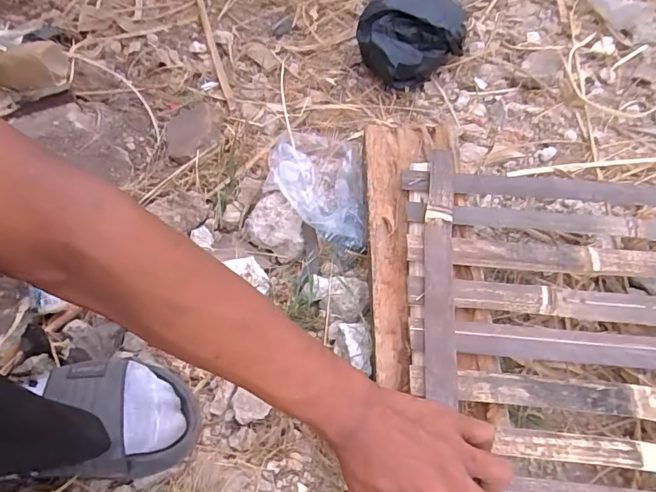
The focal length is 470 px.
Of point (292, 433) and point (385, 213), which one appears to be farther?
point (385, 213)

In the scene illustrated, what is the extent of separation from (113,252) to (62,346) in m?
0.366

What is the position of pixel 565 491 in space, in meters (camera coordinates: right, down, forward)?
(0.179, 0.185, 0.361)

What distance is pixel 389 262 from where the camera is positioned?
0.491 m

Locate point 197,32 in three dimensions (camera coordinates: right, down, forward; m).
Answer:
(-0.252, -0.414, 0.903)

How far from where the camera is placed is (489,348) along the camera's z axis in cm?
42.0

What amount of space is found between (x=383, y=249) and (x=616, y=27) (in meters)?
0.667

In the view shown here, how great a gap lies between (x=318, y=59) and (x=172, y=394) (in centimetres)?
60.4

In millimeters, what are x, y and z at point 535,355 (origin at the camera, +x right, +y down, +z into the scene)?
(182, 96, 417)

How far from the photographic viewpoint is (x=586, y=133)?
26.11 inches

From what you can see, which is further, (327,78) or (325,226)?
(327,78)

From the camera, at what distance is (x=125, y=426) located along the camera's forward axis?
1.384 feet

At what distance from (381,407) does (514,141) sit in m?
0.465

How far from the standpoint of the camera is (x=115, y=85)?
79.4cm

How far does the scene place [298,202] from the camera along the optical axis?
0.543 meters

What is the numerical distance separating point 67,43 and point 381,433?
898 millimetres

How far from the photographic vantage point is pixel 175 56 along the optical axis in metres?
0.824

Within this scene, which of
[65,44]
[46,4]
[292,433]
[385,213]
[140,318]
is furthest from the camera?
[46,4]

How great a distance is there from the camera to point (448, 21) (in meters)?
0.703

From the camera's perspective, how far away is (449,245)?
18.28 inches

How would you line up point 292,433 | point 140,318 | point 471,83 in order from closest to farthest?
point 140,318 → point 292,433 → point 471,83

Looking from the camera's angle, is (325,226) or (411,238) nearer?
(411,238)

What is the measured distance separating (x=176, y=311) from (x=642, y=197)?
1.661ft
